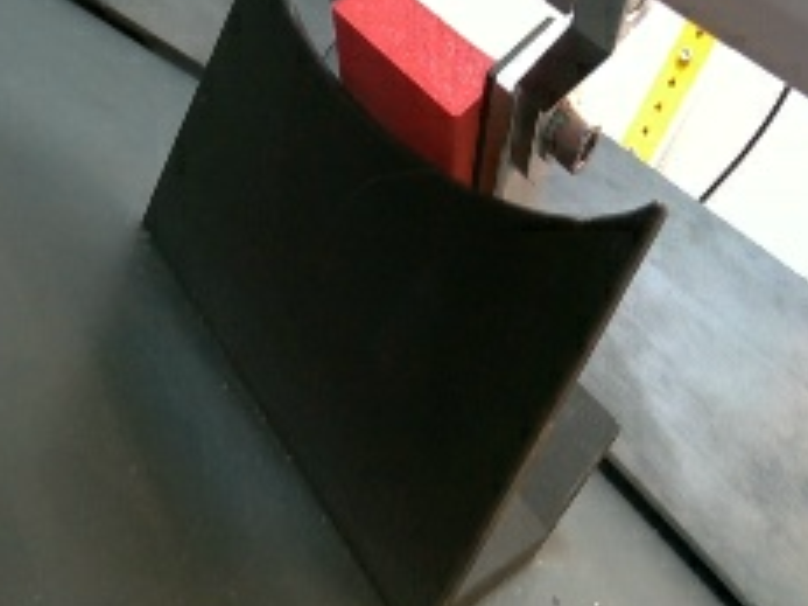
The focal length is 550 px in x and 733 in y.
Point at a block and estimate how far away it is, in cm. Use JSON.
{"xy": [400, 61], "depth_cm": 11.6}
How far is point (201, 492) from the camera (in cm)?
9.7
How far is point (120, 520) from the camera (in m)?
0.082
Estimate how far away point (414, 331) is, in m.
0.112
